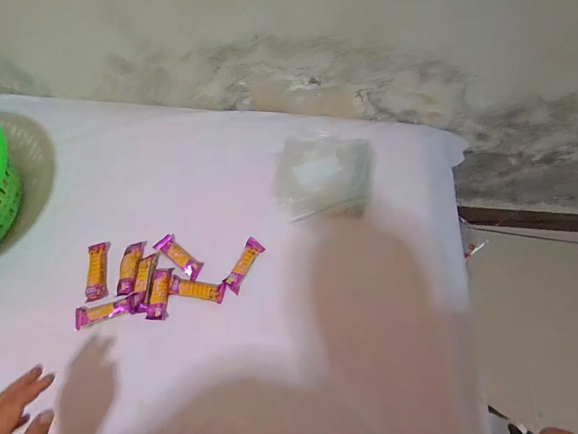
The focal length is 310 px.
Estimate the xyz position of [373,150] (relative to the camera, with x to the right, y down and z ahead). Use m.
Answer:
(0.157, -0.122, 0.571)

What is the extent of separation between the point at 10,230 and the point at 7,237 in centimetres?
1.4

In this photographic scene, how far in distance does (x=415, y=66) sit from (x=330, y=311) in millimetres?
443

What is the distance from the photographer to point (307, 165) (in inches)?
22.67

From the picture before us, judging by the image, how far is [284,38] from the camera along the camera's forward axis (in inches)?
20.19

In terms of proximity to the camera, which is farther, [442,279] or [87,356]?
[442,279]

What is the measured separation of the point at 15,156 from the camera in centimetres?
58.1

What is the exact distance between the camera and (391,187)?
558mm

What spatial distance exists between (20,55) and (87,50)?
14.7cm

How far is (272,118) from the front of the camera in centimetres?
62.3

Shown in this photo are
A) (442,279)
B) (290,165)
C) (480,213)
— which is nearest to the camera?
(442,279)

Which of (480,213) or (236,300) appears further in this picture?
(480,213)

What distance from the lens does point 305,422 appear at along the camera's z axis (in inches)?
17.31

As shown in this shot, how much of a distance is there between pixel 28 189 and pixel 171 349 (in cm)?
40.2

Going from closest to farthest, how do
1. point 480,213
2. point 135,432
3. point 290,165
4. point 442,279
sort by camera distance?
point 135,432 < point 442,279 < point 290,165 < point 480,213

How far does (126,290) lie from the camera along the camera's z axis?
0.487m

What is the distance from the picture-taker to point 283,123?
24.15 inches

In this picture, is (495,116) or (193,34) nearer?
(193,34)

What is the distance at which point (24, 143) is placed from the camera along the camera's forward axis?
598mm

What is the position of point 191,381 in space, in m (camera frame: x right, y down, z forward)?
(-0.146, 0.246, 0.462)

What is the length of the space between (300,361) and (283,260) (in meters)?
0.159

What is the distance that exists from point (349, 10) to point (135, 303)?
0.560 m

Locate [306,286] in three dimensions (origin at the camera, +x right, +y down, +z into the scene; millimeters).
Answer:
(29, 116, 515)
